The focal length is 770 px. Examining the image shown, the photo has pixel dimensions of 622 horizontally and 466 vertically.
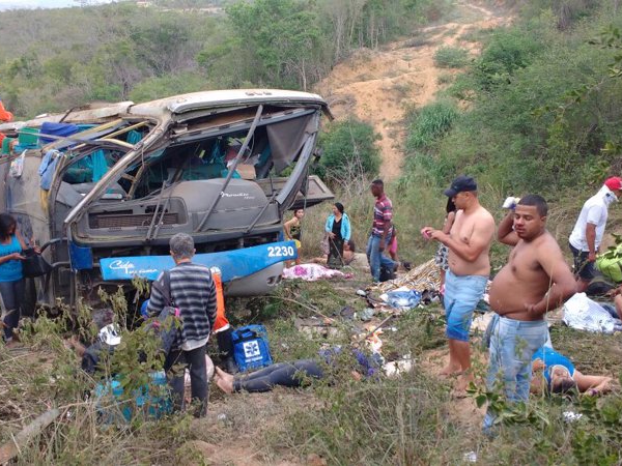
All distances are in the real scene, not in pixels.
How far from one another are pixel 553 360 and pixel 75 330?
429 centimetres

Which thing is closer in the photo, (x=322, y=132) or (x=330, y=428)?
(x=330, y=428)

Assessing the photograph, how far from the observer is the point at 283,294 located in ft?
27.6

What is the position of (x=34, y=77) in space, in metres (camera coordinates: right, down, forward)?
(-12.77, -7.22, 35.82)

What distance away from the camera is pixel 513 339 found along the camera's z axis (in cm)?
436

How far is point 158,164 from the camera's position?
8520 millimetres

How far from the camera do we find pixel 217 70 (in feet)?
95.4

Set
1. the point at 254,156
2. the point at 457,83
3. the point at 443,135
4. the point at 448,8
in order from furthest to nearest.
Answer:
the point at 448,8, the point at 443,135, the point at 457,83, the point at 254,156

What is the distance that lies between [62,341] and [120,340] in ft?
1.32

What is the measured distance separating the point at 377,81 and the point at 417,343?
22945mm

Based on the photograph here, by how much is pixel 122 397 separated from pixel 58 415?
355 millimetres

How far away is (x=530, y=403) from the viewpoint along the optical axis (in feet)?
11.3

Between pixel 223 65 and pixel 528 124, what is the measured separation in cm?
1727

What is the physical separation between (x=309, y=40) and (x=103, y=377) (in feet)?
81.6

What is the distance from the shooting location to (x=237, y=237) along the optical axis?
7.61m

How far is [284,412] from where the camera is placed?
498 cm

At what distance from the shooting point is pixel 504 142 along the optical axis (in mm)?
14169

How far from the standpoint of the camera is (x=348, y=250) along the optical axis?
11.3 m

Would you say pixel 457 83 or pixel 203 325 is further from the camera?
pixel 457 83

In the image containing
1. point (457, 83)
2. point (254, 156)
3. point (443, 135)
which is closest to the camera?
point (254, 156)

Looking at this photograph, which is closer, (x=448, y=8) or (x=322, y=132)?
(x=322, y=132)

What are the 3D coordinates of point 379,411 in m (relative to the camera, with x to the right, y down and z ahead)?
(0.38, 1.00, 4.26)

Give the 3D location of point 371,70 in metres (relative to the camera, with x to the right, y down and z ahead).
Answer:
(2.37, -6.34, 29.90)
